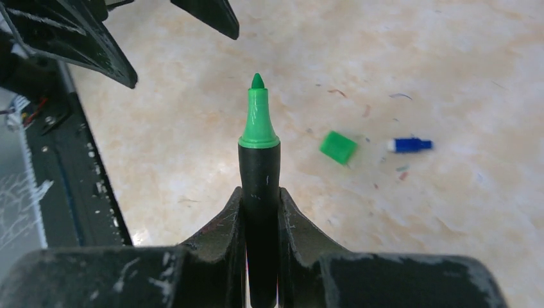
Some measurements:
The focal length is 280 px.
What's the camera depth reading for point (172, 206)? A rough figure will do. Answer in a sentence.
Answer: It's roughly 35 centimeters from the lens.
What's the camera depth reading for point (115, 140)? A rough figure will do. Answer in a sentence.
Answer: It's roughly 42 centimeters from the lens.
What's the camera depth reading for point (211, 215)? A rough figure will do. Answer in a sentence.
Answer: It's roughly 33 centimeters from the lens.
